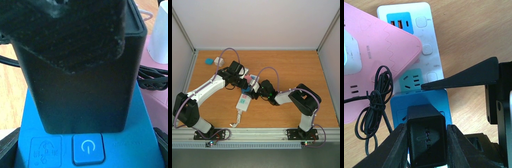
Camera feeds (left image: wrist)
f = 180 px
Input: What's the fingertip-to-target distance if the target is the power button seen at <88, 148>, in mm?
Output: 24 millimetres
